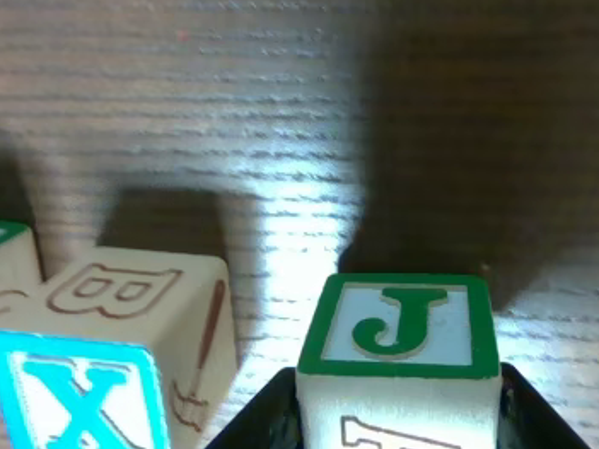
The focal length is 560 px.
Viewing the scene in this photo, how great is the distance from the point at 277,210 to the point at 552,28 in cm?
5.8

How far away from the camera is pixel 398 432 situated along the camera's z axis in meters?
0.08

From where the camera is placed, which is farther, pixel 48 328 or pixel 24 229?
pixel 24 229

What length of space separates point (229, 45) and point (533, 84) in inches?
2.03

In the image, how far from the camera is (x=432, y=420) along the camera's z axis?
0.08 meters

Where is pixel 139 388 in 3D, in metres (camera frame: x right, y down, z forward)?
(-0.025, 0.026, 0.093)

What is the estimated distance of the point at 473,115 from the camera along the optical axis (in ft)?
0.29

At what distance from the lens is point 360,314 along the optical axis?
0.09 m

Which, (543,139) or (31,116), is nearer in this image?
(543,139)

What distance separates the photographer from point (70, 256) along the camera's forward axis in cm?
12.4

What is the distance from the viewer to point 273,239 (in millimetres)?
110

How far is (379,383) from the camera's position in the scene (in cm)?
8.1

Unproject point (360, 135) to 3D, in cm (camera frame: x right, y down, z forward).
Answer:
(1.1, -1.6, 9.7)

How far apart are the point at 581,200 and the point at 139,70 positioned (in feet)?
0.27

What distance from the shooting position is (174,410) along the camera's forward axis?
0.318 feet

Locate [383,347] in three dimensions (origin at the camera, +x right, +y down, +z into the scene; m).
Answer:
(0.013, 0.019, 0.086)

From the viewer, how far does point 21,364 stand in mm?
96
